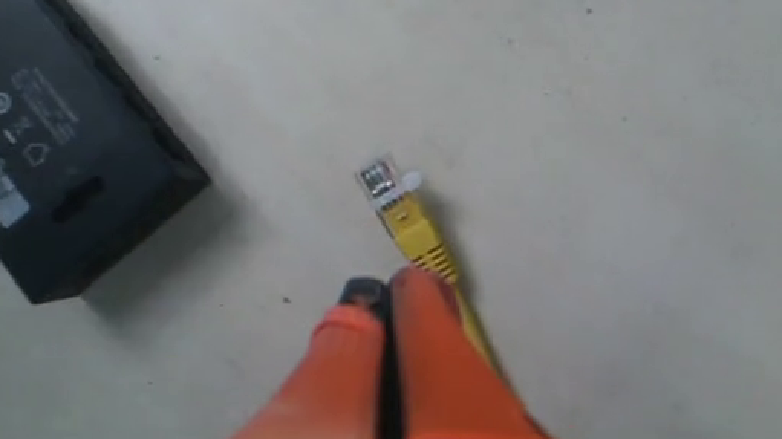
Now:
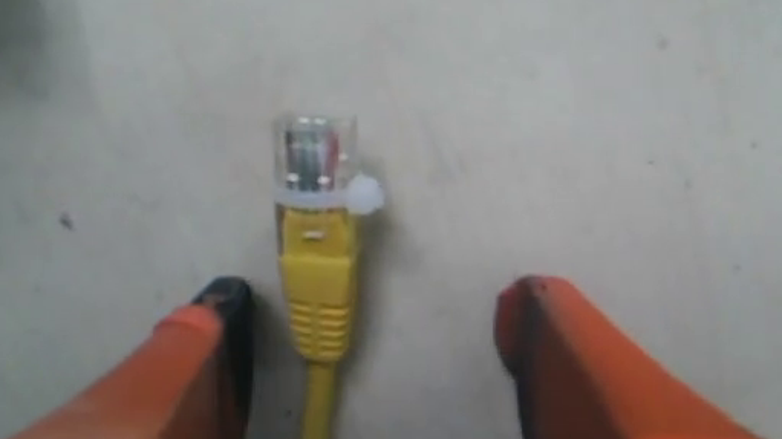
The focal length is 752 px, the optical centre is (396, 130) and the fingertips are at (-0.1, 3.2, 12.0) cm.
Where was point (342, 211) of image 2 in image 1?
[407, 195]
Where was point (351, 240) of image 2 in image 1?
[422, 209]
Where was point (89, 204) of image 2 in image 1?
[293, 284]
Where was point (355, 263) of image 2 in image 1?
[433, 226]
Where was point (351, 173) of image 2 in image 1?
[401, 174]
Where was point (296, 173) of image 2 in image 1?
[375, 188]
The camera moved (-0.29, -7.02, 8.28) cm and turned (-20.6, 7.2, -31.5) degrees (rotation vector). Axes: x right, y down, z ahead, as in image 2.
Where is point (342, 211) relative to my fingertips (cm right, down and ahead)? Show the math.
In image 1: (407, 195)
Lens distortion: small
Without the rotation = (407, 195) rotated by (20.6, -7.2, 31.5) degrees = (353, -98)
Shift in y = -98 - 211 = -309 px
Pixels from centre = -98 - 130 = -228 px
Depth = (focal length × move down - pixels from centre × move ahead) / shift = (752 × (-7.02) - (-228) × 8.28) / (-309) = (-5279.04 - (-1887.84)) / (-309) = -3391.2 / (-309) = 11.0 cm
Right of the camera = (x - centre x) × depth / focal length = (342 - 396) × 11.0 / 752 = -0.8 cm
Down from the camera = (y - centre y) × depth / focal length = (211 - 130) × 11.0 / 752 = 1.2 cm
From the fingertips = (right, down, depth) - fingertips = (-0.8, 1.2, 11.0) - (-0.1, 3.2, 12.0) = (-0.7, -2.0, -1.0) cm
Between the fingers? no
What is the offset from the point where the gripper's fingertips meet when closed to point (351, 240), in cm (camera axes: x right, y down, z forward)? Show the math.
In image 1: (422, 209)
Lens distortion: small
Without the rotation = (422, 209) rotated by (20.6, -7.2, 31.5) degrees = (359, -77)
Shift in y = -77 - 240 = -317 px
Pixels from centre = -77 - 130 = -207 px
Depth = (focal length × move down - pixels from centre × move ahead) / shift = (752 × (-7.02) - (-207) × 8.28) / (-317) = (-5279.04 - (-1713.96)) / (-317) = -3565.08 / (-317) = 11.2 cm
Right of the camera = (x - centre x) × depth / focal length = (351 - 396) × 11.2 / 752 = -0.7 cm
Down from the camera = (y - centre y) × depth / focal length = (240 - 130) × 11.2 / 752 = 1.6 cm
From the fingertips = (right, down, depth) - fingertips = (-0.7, 1.6, 11.2) - (-0.1, 3.2, 12.0) = (-0.6, -1.6, -0.8) cm
Between the fingers? maybe
